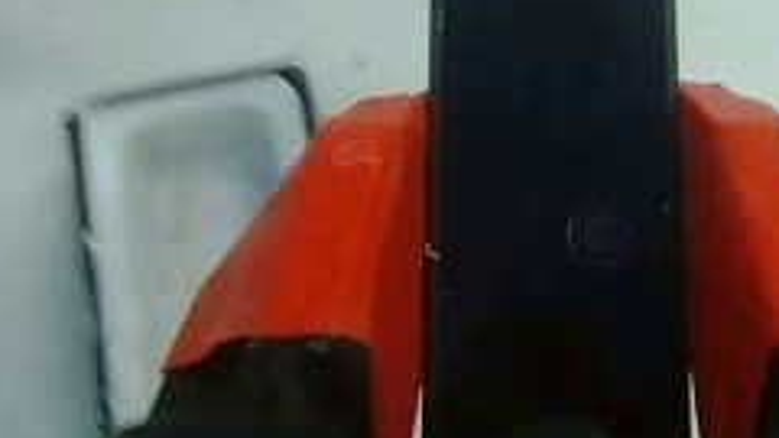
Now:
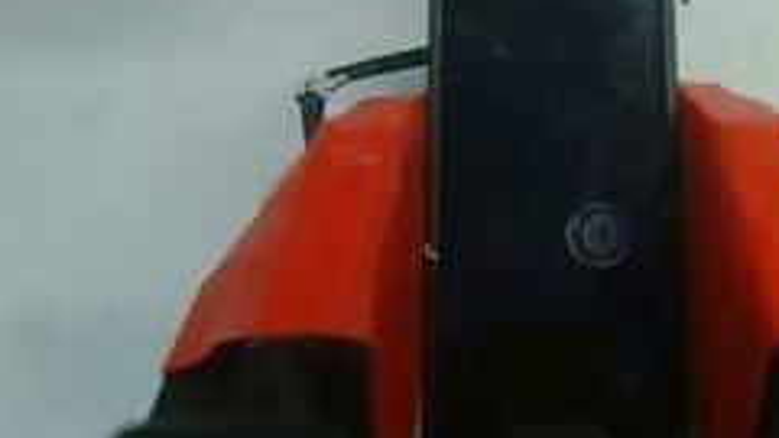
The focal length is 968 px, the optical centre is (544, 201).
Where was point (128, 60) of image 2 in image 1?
out of view
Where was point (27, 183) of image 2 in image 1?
out of view
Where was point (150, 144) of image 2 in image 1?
out of view
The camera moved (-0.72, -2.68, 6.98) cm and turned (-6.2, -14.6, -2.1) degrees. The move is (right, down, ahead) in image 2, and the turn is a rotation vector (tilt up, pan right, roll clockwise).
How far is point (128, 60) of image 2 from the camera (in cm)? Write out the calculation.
Match in image 1: out of view, so can't triangulate
Depth ≈ 17.2 cm
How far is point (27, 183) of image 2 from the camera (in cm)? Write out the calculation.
Match in image 1: out of view, so can't triangulate
Depth ≈ 16.7 cm
